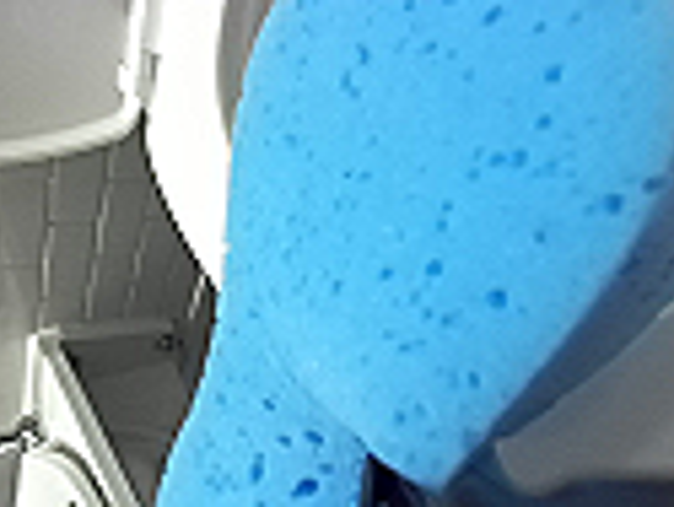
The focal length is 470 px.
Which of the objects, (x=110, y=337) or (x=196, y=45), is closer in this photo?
(x=196, y=45)

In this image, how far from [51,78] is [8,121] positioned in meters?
0.049

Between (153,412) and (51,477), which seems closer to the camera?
(51,477)

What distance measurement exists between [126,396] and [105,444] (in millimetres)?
267

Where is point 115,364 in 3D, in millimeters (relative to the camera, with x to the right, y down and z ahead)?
(-468, 234, 977)

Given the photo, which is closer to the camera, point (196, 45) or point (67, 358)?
point (196, 45)

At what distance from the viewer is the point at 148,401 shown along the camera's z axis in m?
0.986

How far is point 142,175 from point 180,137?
462 mm

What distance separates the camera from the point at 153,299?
3.225 ft

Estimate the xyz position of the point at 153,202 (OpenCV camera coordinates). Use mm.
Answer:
(-330, -92, 837)

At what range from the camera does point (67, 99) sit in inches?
14.93

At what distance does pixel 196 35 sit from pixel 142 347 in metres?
0.817

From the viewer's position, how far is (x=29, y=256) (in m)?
0.748

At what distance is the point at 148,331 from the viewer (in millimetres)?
993

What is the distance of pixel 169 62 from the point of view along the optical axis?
373 mm

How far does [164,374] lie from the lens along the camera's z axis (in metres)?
1.052

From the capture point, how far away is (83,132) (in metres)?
0.393

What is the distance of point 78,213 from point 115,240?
3.66 inches

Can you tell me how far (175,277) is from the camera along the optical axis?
98.7 centimetres

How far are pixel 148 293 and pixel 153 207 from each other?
0.708 feet

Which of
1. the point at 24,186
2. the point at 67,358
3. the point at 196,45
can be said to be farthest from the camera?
the point at 67,358

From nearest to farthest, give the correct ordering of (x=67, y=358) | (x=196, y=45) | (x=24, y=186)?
(x=196, y=45) → (x=24, y=186) → (x=67, y=358)

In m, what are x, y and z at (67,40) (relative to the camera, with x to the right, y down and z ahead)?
(-0.211, -0.167, 0.361)
